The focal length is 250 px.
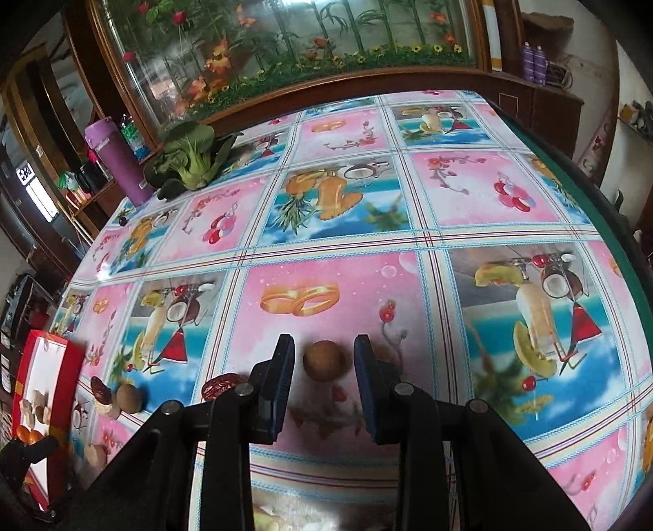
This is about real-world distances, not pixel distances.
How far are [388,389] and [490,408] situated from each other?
37 mm

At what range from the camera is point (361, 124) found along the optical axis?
0.316m

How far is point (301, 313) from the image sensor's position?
0.156 m

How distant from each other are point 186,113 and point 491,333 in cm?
148.5

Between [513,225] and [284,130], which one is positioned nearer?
[513,225]

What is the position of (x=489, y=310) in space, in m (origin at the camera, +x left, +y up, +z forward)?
(-0.097, -0.020, 0.123)

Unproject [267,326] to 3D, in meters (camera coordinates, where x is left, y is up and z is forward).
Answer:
(0.036, -0.032, 0.157)

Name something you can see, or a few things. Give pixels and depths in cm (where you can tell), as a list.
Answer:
- tablecloth (449,204): 18.3 cm
- red date (218,386)
- round brown fruit (325,361): 11.6 cm

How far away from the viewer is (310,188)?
24.3 centimetres

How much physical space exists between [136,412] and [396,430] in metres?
0.186

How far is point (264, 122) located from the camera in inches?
16.69

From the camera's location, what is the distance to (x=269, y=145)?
0.354 meters

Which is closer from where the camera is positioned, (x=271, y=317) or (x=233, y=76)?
(x=271, y=317)

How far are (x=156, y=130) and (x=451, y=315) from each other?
1619 mm

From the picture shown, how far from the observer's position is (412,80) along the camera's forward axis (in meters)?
0.793

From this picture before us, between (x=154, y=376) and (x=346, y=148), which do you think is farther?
(x=346, y=148)

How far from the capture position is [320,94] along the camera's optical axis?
2.923 feet

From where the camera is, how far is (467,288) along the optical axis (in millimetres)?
136
